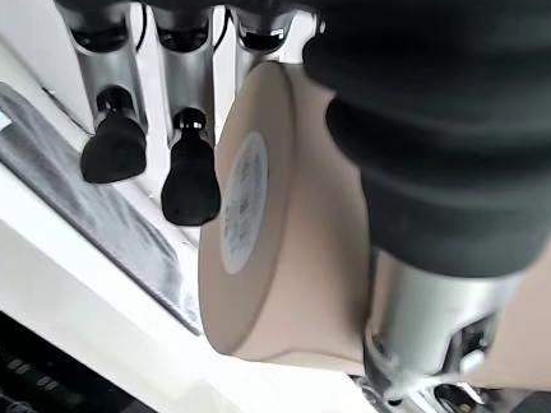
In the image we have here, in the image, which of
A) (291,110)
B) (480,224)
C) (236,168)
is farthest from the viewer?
(236,168)

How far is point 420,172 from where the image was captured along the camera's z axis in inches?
2.60

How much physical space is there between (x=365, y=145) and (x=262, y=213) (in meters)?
0.044

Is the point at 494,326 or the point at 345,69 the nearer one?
the point at 345,69

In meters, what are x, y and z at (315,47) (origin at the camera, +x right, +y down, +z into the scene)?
(0.007, -0.027, 0.069)

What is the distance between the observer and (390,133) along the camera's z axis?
0.214ft

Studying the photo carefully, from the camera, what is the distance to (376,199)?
0.256 feet

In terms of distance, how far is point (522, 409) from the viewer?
20.6 centimetres

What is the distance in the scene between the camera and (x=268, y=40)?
12.4 centimetres

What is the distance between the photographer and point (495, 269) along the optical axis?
0.254 feet

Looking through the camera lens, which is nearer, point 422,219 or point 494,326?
point 422,219

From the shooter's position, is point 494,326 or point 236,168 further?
point 236,168

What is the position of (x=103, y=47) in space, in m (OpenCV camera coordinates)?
(-0.049, -0.045, 0.110)

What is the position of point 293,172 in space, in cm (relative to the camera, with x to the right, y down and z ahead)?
(0.4, -0.8, 9.6)

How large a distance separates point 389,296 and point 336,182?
0.028m

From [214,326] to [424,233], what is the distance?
0.081 metres

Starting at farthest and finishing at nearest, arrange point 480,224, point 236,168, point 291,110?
point 236,168 > point 291,110 > point 480,224

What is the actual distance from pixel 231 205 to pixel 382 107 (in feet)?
0.237

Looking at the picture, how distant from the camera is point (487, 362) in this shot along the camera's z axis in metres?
0.116

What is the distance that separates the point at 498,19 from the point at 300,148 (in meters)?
0.049

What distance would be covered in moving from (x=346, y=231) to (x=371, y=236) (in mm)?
10

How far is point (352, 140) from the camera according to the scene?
0.070 metres

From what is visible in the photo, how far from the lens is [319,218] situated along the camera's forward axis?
0.097m
